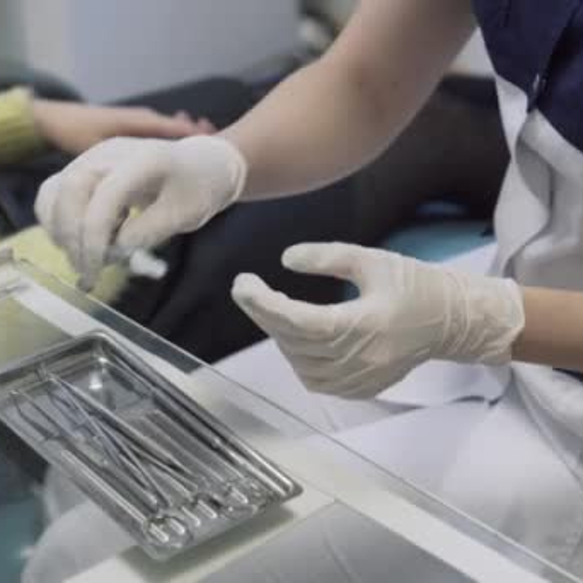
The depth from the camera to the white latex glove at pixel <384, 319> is 104 cm.
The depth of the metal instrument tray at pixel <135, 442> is 102 cm.
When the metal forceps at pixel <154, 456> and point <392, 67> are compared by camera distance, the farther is point <392, 67>.
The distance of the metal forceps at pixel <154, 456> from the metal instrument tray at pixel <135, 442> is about 2 cm.
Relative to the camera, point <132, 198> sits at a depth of 115 cm.
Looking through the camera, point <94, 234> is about 112 cm away.
